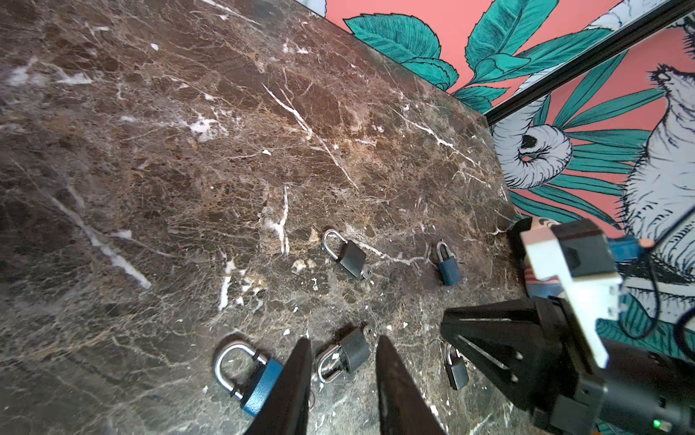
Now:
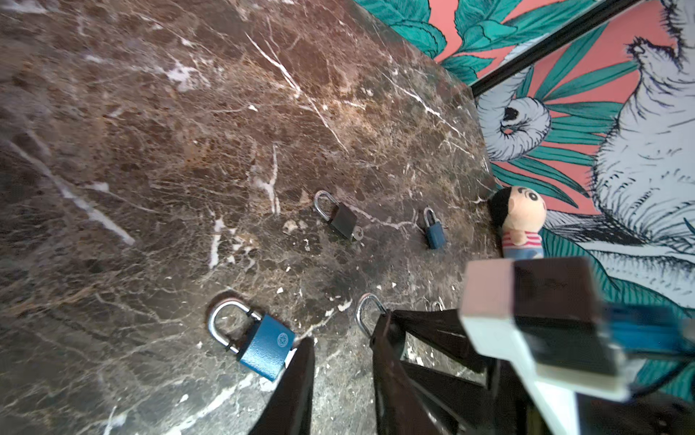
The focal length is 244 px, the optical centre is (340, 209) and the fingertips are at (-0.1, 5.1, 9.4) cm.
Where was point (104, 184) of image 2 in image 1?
[128, 231]
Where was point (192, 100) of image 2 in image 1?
[211, 149]
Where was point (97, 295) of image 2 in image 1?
[114, 338]
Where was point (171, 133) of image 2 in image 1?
[190, 181]
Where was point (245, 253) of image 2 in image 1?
[253, 294]
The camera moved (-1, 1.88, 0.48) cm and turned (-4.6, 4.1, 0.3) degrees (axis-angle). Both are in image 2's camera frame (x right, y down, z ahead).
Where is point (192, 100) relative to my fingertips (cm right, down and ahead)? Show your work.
Same point in image 1: (211, 149)
Lens distortion: small, but non-square pixels can throw off triangulation
Estimated depth ≈ 22.0 cm
Right of the camera ≈ -13.3 cm
Down from the camera ≈ -9.2 cm
From the fingertips = (right, down, depth) - fingertips = (-13.3, -9.2, 22.0) - (-0.1, 5.1, 9.4) = (-13.2, -14.3, 12.6) cm
Between the fingers? no
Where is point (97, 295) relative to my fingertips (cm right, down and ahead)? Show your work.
Same point in image 1: (114, 338)
Lens distortion: small, but non-square pixels can throw off triangulation
Estimated depth ≈ 15.7 cm
Right of the camera ≈ -15.6 cm
Down from the camera ≈ 5.2 cm
From the fingertips = (right, down, depth) - fingertips = (-15.6, 5.2, 15.7) - (-0.1, 5.1, 9.4) = (-15.5, 0.1, 6.3) cm
Between the fingers? no
